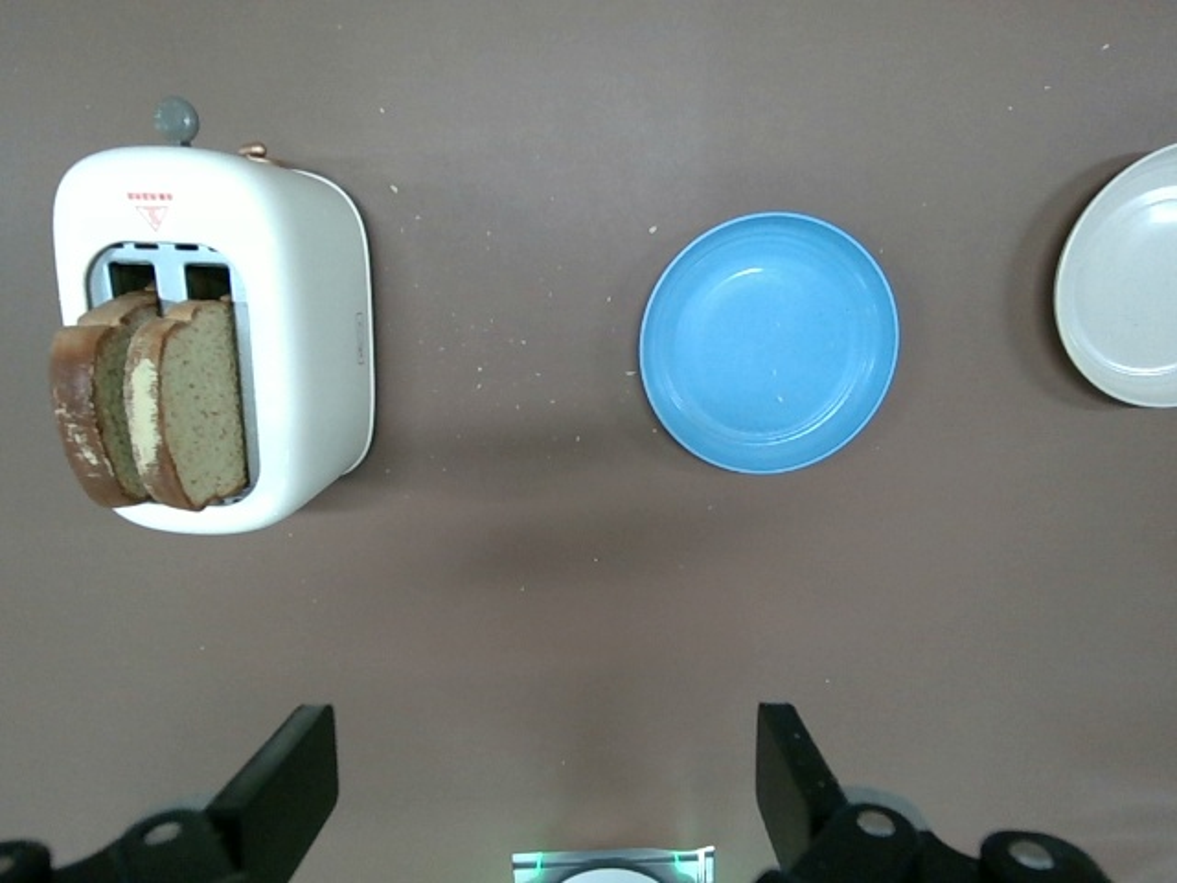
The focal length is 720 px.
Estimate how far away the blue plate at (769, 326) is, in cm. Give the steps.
Physical span: about 19.8 cm
Edge pixels: (640, 344), (898, 344)
Apparent span = 898 - 640 = 258 px
Depth = focal length * physical span / apparent span = 720 * 19.8 / 258 = 55.3 cm
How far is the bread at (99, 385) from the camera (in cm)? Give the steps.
Physical span: about 10.3 cm
Edge pixels: (93, 500), (105, 302)
Apparent span = sqrt((105 - 93)^2 + (500 - 302)^2) = 198 px
Depth = focal length * physical span / apparent span = 720 * 10.3 / 198 = 37.5 cm
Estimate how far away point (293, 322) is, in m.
0.407
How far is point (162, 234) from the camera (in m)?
0.383
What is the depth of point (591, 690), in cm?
64.3
